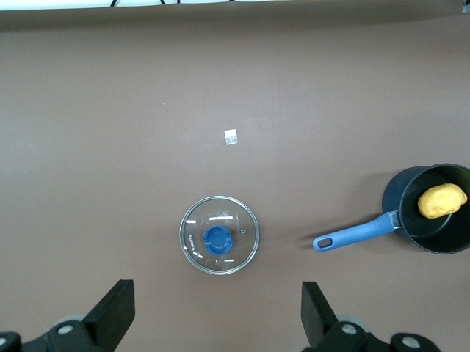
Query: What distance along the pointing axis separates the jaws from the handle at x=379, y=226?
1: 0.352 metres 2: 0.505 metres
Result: 1
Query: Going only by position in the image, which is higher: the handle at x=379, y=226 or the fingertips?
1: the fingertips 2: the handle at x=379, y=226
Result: 2
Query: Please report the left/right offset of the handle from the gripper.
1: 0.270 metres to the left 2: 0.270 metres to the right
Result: 2
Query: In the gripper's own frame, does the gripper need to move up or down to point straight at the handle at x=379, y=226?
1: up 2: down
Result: 2
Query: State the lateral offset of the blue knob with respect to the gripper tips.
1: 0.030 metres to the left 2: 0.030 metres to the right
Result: 1
